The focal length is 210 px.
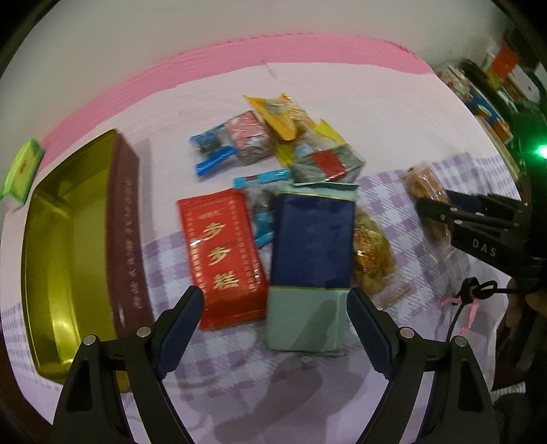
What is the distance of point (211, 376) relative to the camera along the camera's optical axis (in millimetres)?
127

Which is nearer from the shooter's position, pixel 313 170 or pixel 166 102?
pixel 313 170

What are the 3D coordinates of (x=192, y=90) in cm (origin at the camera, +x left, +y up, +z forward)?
(11.3, 19.8, 23.2)

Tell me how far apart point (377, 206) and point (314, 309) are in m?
0.11

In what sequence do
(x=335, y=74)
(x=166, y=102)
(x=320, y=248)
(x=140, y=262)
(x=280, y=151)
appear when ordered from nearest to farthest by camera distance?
1. (x=320, y=248)
2. (x=140, y=262)
3. (x=280, y=151)
4. (x=166, y=102)
5. (x=335, y=74)

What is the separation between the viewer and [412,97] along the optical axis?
24.5cm

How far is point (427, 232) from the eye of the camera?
0.545 ft

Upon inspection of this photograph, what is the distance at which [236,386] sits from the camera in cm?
12.5

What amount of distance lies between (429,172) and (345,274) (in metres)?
0.15

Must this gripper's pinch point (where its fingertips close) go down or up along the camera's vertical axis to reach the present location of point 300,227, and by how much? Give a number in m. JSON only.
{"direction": "up", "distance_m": 0.037}

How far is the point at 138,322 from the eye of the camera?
0.389ft

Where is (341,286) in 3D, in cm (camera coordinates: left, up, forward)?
(-4.4, -3.6, 12.8)

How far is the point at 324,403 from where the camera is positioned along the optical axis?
120mm

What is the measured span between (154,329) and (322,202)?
0.12 metres

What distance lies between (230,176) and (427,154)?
0.783ft

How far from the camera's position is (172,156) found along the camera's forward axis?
0.19m

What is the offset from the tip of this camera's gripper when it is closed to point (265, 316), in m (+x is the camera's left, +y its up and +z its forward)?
(0.006, -0.025, 0.010)

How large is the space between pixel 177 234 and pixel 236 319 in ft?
0.28

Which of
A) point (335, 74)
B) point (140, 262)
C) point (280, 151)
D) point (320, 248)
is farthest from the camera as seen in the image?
point (335, 74)

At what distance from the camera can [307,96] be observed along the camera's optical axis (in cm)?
22.3

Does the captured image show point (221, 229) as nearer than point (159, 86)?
Yes

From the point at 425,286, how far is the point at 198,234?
20.0 cm

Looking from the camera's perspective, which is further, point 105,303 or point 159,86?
point 159,86

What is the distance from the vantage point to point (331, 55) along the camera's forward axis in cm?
27.6

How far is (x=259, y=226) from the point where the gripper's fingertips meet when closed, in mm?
45

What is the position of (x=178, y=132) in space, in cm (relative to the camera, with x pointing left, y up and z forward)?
(10.8, 11.3, 20.3)

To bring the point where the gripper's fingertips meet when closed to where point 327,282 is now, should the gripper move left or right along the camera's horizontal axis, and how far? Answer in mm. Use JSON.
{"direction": "right", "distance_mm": 34}
